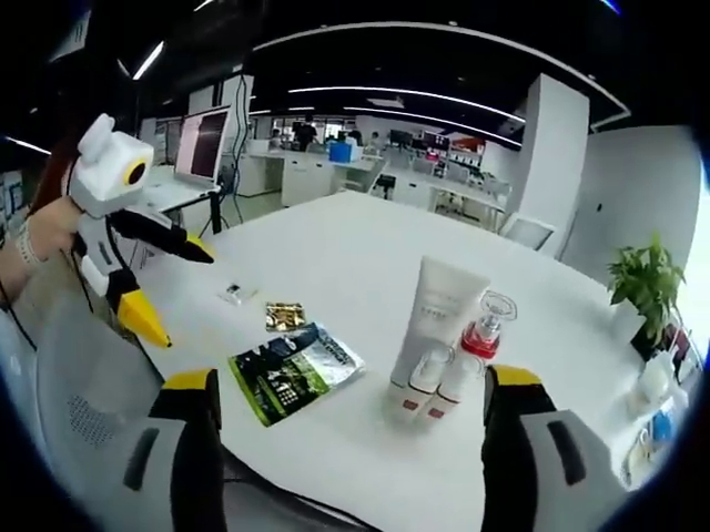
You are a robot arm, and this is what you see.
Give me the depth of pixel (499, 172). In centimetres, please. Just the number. 406
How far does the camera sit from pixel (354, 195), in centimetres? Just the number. 117
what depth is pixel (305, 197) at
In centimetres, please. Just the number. 295
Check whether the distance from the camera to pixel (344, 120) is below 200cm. No
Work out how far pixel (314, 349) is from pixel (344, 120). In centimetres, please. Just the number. 578
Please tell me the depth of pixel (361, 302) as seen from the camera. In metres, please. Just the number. 0.42
